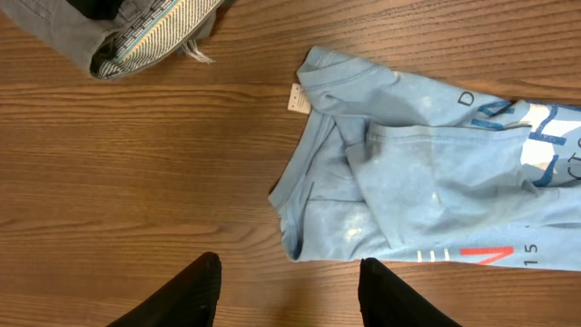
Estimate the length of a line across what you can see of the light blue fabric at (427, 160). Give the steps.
Real size ~ 19.6 cm
Opposite edges: (424, 261), (430, 79)
Size in the image = sqrt((430 - 424)**2 + (261 - 79)**2) = 182 px
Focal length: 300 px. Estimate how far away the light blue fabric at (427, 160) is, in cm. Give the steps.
Distance from the camera = focal length * real size / size in the image = 300 * 19.6 / 182 = 32.3 cm
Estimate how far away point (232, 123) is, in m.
0.306
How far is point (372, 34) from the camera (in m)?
0.267
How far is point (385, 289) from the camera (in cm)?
7.1
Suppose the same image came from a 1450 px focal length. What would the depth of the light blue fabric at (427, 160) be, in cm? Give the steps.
Distance from the camera = focal length * real size / size in the image = 1450 * 19.6 / 182 = 156.2 cm
